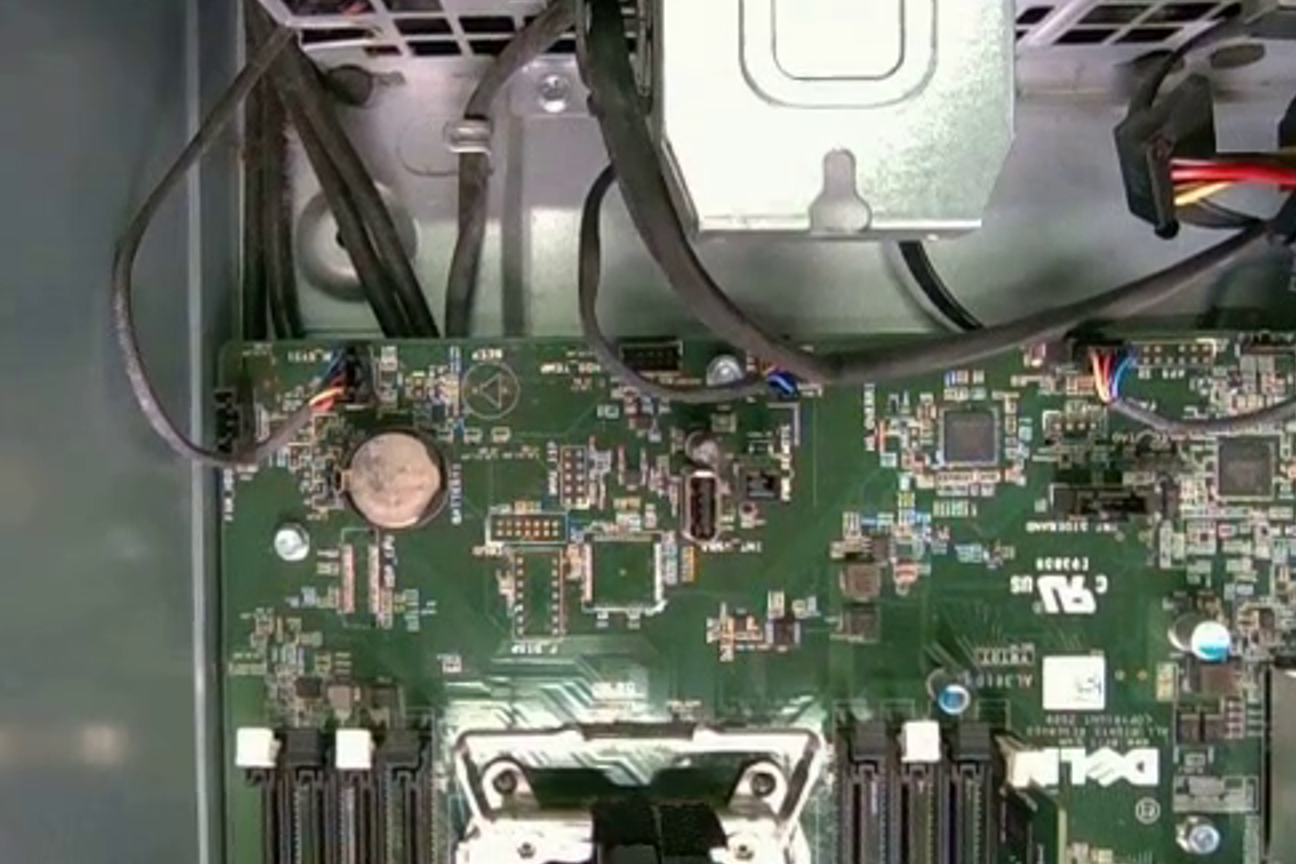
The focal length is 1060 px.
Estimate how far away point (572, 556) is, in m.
0.229
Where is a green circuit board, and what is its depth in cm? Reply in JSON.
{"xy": [892, 542], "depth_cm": 22.6}
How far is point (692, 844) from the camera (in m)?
0.134
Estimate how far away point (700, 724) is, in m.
0.227
